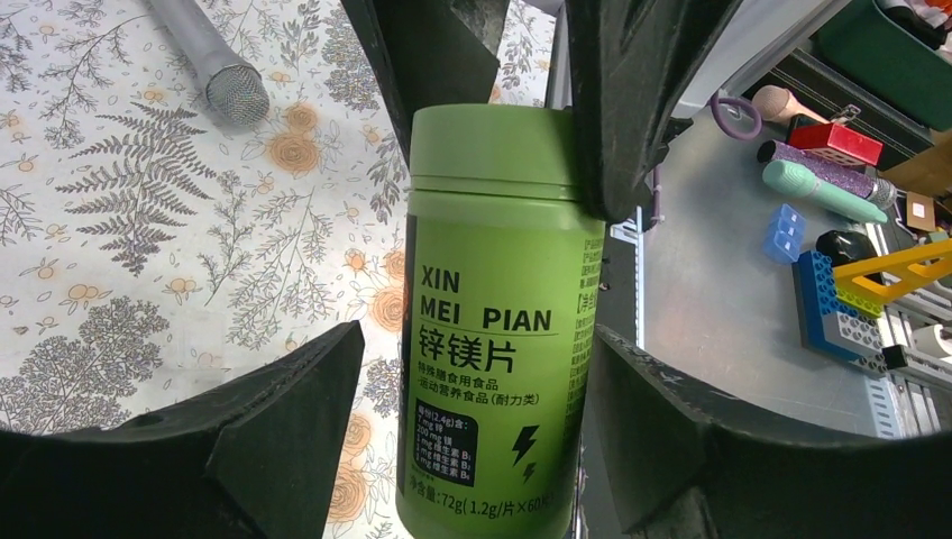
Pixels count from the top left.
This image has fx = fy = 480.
1. To carry something from the grey microphone over to the bottle located at [504, 235], which direction in the camera image does the arm travel, left or right?
Right.
2. Advising a photographer using on-camera flash on two matching objects: which risks being overexposed, the bottle located at [504, 235] or the grey microphone?
The bottle.
3. Scanning the image right to left, which of the bottle located at [504, 235] or the grey microphone would the arm reach last?
The grey microphone.
4. Using a camera frame where z increases straight out from the lens, is the z value of the grey microphone smaller than that of the bottle located at [504, 235]?
No.
5. Cropping away the upper part of the picture bit by bit, which of the grey microphone or the bottle located at [504, 235] is the last to remain?
The bottle.
